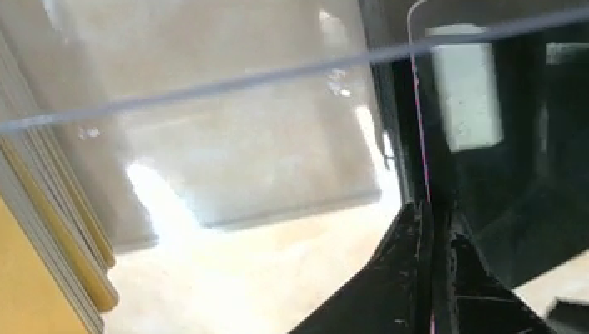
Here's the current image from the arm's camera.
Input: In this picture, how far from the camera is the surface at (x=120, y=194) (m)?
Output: I'd estimate 0.202 m.
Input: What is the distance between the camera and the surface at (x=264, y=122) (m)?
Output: Roughly 0.189 m.
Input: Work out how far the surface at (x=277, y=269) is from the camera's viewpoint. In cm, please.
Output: 22.6 cm or so.
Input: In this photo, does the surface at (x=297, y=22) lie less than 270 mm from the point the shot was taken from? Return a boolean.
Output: true
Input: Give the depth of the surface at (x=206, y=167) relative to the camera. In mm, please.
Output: 197 mm or so.
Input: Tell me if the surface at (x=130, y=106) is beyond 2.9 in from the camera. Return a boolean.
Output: true
